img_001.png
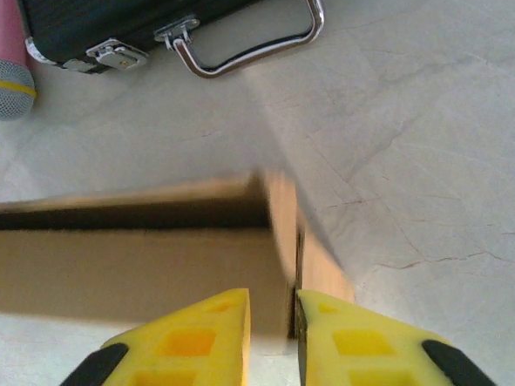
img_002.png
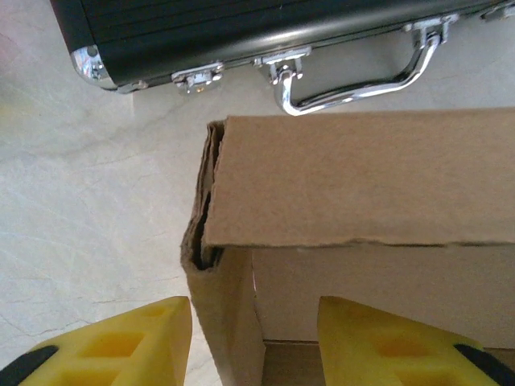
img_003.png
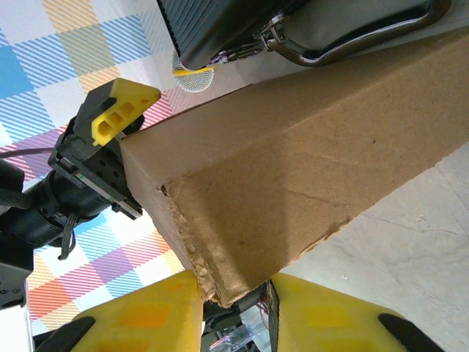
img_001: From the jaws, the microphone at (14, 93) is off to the left as seen in the photo.
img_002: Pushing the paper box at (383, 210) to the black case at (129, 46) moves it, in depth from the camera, farther
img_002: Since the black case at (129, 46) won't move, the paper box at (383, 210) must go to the left in the image to meet it.
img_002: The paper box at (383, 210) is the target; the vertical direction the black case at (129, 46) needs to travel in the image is down.
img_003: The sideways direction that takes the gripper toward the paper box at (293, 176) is right.
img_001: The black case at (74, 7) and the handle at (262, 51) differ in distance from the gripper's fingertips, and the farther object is the black case.
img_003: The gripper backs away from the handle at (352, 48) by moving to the left.
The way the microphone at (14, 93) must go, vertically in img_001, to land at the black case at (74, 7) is up.
